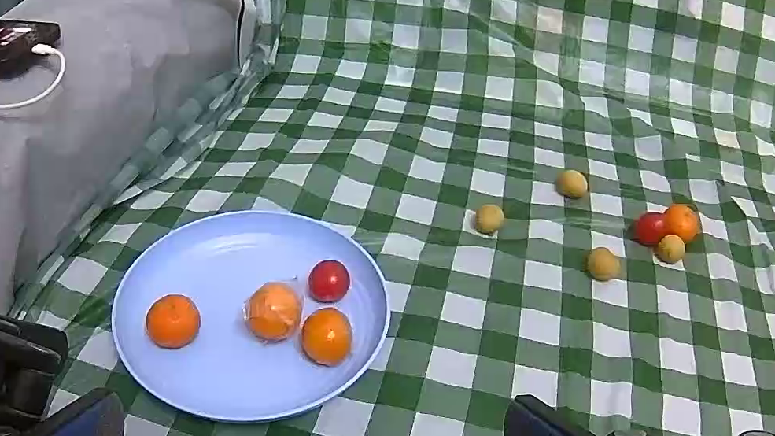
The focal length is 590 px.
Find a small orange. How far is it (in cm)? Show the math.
Position in the image: (172, 322)
Edge pixels: (145, 321), (199, 321)
Apparent span = 199 - 145 = 54 px
True span ≈ 3.8 cm
Distance = focal length · true span / apparent span = 590 · 3.8 / 54 = 41.5 cm
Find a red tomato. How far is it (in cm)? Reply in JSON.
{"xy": [330, 279], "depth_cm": 43.2}
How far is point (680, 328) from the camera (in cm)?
41.4
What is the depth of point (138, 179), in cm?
53.7
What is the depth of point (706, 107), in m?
0.61
